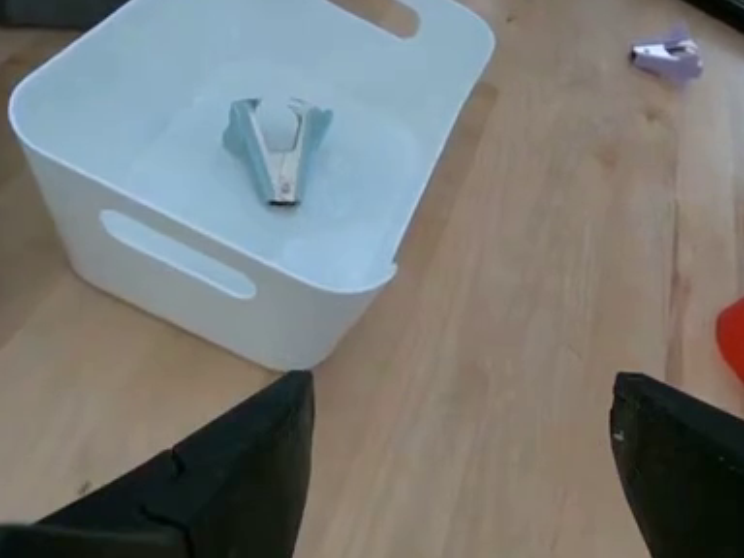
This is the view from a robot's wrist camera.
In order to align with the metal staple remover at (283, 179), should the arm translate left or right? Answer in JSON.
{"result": "left"}
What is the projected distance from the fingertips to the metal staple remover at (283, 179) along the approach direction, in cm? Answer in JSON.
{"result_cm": 20.1}
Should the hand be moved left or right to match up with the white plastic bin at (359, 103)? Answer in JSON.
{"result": "left"}
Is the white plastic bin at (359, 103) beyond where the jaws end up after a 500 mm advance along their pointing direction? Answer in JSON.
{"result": false}
